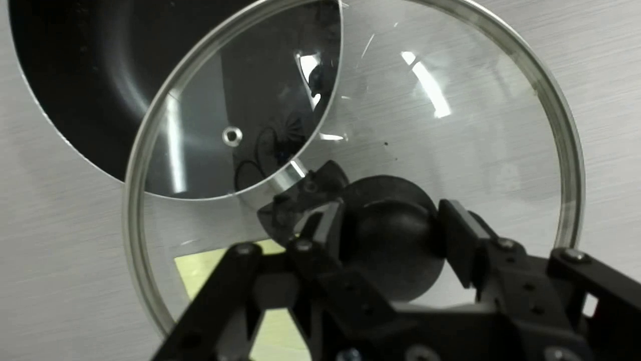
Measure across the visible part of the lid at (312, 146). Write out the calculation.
Real size ≈ 23.6 cm
Edges: (126, 185), (561, 94)
Apparent size = √((561 - 126)² + (185 - 94)²) = 444 px
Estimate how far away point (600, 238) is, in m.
0.406
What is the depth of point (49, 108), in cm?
29.4
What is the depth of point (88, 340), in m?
0.489
